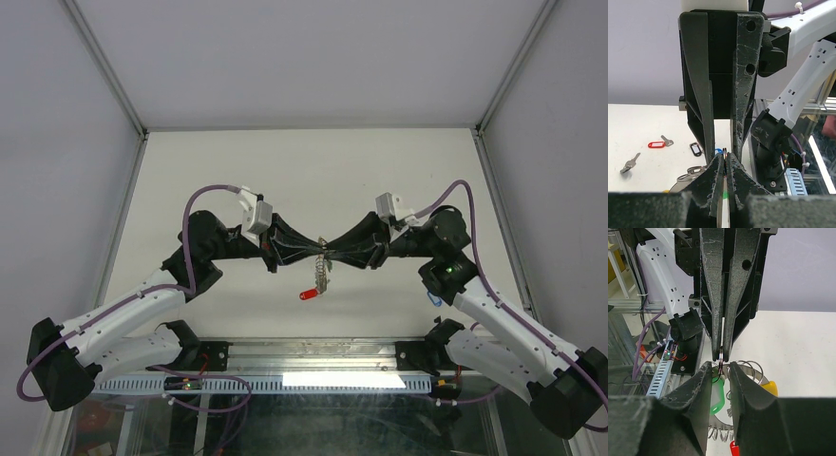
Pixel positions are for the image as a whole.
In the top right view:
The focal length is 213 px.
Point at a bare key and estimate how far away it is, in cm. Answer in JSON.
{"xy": [630, 163], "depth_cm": 54.3}
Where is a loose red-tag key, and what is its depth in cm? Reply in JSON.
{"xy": [656, 144], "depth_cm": 60.0}
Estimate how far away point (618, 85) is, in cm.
75.6
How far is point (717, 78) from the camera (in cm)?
19.7
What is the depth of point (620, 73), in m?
0.729
